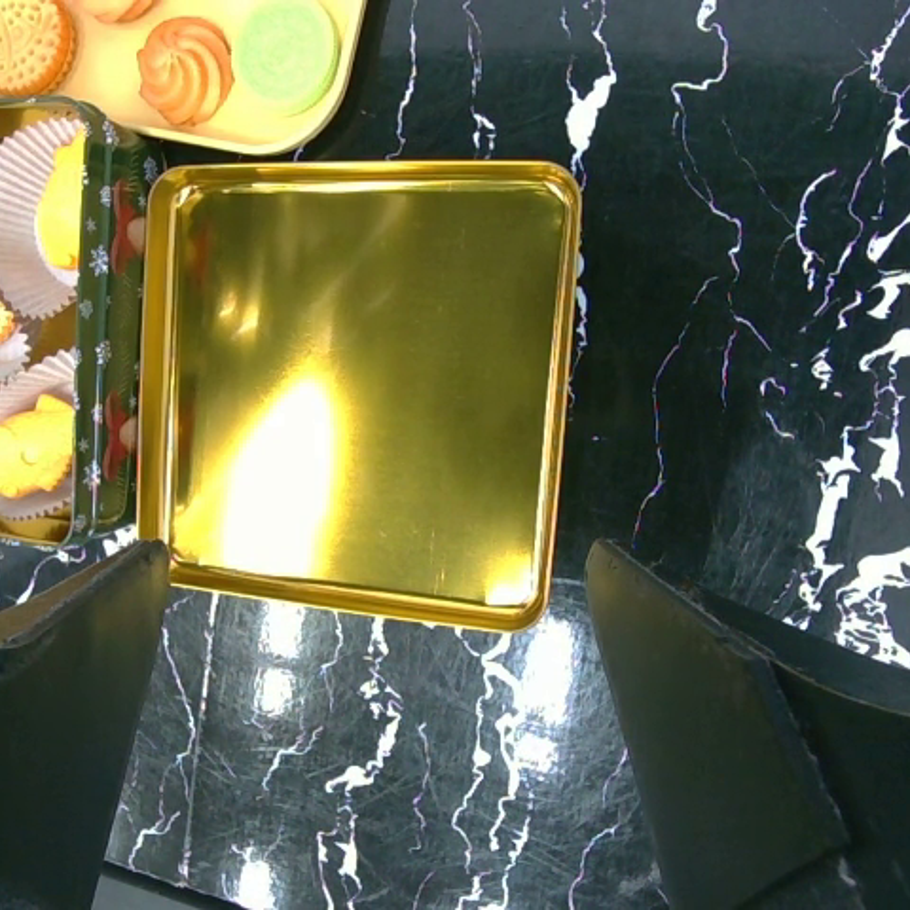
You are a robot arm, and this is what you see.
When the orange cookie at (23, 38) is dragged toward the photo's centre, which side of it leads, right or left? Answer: Right
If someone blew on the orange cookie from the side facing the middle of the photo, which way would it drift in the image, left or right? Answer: Left
